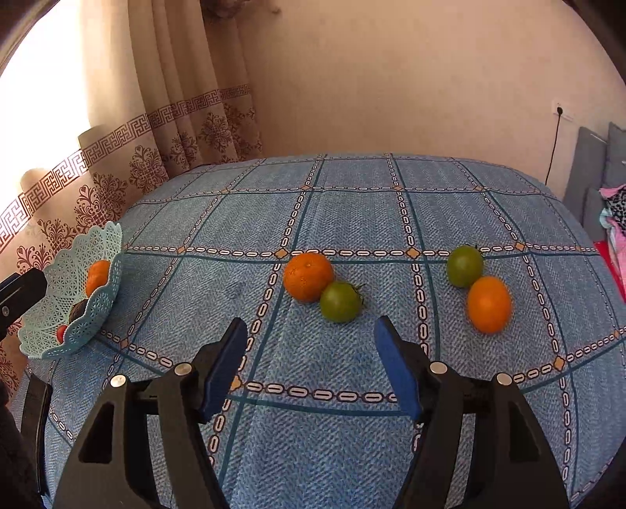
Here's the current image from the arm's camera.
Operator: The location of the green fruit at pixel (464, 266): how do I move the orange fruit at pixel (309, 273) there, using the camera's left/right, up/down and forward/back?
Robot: 120 mm right, 5 mm up, 15 mm back
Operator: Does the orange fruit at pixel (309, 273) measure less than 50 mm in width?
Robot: Yes
